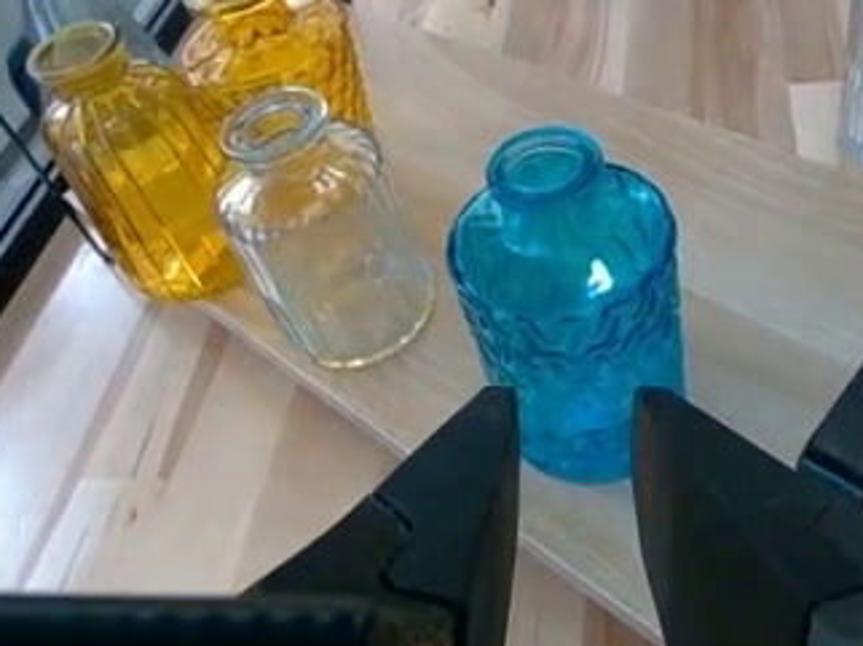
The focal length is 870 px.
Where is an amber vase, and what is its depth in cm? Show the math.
Location: (135, 146)
Edge pixels: (74, 25), (210, 296)
Size in pixels = sqrt((210 - 74)^2 + (296 - 25)^2) = 303 px
Real size ≈ 11.7 cm
Depth = focal length * real size / size in pixels = 870 * 11.7 / 303 = 33.6 cm
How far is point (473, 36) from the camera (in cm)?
55.2
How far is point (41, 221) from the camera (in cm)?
49.3
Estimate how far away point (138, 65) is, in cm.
32.3
